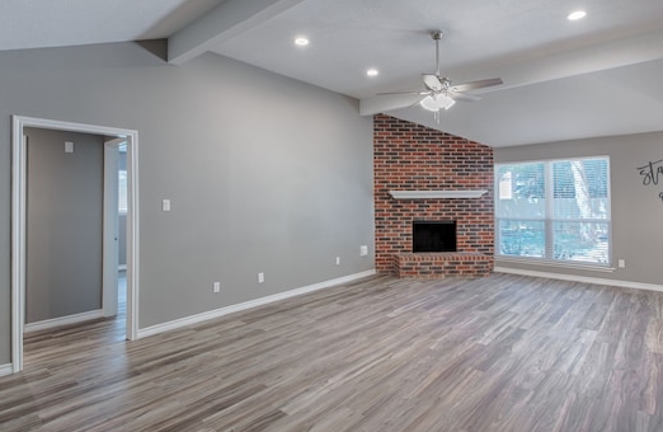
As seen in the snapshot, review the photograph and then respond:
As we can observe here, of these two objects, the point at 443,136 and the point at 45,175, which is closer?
the point at 45,175

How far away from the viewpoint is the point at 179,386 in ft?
8.73

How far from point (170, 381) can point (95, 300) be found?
2.31 metres

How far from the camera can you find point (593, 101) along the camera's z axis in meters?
4.41

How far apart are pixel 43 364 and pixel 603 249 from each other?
7.03m

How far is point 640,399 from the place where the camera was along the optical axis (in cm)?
232

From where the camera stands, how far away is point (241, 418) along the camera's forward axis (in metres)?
2.25

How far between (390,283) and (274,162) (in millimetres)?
2513

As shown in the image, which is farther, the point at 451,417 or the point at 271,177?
the point at 271,177

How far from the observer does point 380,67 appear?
4.48m

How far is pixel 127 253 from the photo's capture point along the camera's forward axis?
12.0 feet

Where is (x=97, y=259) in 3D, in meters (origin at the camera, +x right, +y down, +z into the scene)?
(-2.70, 0.50, 4.45)

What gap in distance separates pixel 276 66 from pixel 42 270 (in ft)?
11.1

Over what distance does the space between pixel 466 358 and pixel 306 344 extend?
1.37m

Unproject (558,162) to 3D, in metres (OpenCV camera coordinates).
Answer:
(3.76, -0.90, 6.00)

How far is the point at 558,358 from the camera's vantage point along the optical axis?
2.95 m

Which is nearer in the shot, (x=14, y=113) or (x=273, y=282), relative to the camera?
(x=14, y=113)

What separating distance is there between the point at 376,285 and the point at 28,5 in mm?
4723

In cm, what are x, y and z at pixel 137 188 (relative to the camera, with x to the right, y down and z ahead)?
(-184, -26, 364)

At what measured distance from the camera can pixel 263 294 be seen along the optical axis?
186 inches

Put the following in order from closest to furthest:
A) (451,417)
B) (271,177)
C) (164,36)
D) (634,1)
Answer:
(451,417) → (634,1) → (164,36) → (271,177)

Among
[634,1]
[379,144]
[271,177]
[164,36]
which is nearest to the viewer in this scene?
[634,1]

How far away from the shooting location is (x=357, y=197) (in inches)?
242
